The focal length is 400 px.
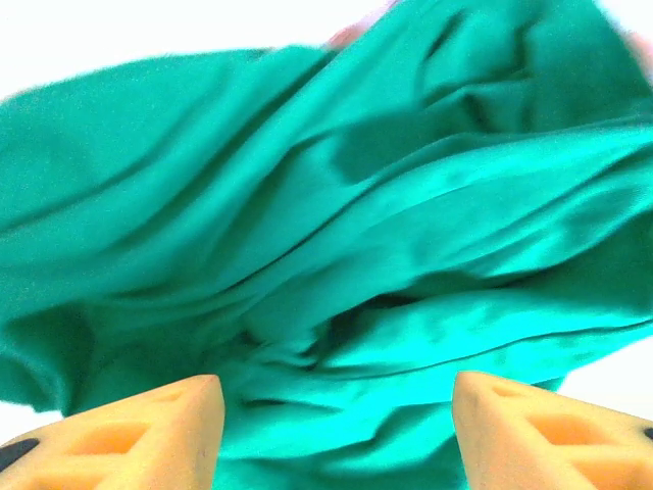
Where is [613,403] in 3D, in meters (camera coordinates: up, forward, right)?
(-0.099, 0.247, 0.178)

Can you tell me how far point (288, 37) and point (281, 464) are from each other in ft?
0.80

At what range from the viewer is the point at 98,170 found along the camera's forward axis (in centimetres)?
19.0

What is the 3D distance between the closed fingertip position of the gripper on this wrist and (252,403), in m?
0.11

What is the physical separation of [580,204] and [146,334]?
229mm

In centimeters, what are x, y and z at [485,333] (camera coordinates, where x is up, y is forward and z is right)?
(-4.3, 19.4, 7.6)

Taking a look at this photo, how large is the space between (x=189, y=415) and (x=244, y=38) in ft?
0.75

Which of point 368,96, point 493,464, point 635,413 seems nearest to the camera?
point 493,464

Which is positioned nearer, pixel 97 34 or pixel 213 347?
pixel 213 347

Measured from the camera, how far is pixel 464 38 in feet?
0.75

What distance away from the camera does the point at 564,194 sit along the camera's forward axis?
0.20m

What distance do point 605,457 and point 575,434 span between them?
13 mm

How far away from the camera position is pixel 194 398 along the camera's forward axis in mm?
78

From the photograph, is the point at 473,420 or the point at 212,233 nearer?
the point at 473,420

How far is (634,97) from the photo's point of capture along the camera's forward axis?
0.23m

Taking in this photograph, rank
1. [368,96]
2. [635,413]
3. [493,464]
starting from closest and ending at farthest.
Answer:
[493,464] < [368,96] < [635,413]

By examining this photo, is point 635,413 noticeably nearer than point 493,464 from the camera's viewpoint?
No

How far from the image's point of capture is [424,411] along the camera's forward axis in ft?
0.68

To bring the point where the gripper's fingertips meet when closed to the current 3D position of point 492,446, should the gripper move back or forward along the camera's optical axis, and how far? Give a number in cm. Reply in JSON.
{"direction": "back", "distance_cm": 2.1}

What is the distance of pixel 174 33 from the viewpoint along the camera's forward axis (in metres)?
0.23

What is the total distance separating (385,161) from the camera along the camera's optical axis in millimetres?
210

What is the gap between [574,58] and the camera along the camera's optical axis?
0.758 ft

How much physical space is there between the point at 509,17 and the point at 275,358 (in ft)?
0.78

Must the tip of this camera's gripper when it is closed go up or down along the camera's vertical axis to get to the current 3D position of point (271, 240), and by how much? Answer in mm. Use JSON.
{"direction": "up", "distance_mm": 37}

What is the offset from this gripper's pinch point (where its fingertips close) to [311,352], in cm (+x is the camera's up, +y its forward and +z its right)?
(-1.7, 9.7, -1.1)

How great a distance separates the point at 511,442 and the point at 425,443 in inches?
6.43

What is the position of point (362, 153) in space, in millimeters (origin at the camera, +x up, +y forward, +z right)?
(48, 209, 17)
